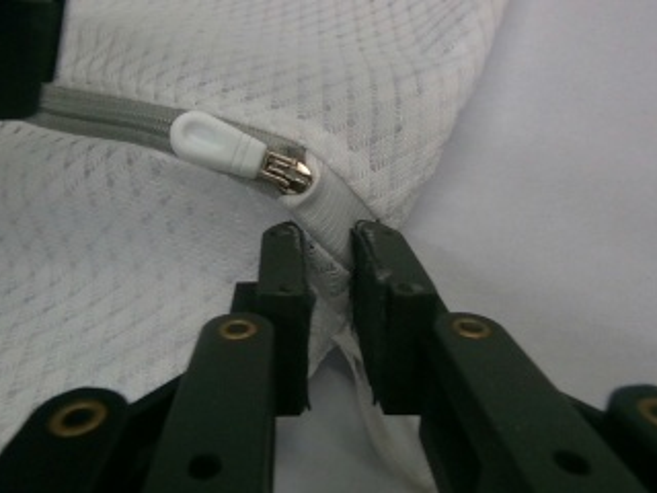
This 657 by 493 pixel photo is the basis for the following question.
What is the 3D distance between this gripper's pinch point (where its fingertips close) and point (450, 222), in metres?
0.032

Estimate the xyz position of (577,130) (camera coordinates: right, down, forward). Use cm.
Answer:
(7.0, -3.3, 12.9)

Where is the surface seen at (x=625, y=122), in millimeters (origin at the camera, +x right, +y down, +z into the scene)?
(83, -35, 129)

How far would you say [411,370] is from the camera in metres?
0.071

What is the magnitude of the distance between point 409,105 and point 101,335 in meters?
0.096

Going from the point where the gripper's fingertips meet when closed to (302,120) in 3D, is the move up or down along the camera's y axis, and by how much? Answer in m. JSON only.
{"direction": "up", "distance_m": 0.036}

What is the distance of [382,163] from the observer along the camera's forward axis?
0.349 feet

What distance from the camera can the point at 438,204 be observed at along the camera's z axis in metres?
0.119

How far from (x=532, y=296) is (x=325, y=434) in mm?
57

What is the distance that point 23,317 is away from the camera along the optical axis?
0.114 meters

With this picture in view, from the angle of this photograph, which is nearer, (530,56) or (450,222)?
(450,222)

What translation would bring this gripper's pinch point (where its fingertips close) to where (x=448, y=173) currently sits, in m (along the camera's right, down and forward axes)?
(0.031, -0.026, 0.012)

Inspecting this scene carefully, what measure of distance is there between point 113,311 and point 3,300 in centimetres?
3.5

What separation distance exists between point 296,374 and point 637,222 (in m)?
0.096

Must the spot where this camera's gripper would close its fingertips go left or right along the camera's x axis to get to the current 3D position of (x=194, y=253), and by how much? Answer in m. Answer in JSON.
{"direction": "left", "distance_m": 0.037}

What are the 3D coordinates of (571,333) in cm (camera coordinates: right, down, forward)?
(5.4, 2.0, 10.3)

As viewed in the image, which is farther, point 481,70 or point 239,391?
point 481,70

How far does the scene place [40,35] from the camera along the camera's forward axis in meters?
0.071

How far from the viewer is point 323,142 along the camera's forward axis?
0.334 feet

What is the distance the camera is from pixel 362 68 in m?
0.114

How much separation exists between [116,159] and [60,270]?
0.113 feet

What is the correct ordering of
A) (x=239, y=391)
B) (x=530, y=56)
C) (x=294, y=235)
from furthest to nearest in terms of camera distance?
(x=530, y=56) → (x=294, y=235) → (x=239, y=391)

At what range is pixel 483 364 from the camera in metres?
0.056

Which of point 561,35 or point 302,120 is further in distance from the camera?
point 561,35

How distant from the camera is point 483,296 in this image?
0.355 ft

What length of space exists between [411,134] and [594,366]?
0.066m

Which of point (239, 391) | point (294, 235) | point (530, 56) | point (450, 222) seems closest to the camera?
point (239, 391)
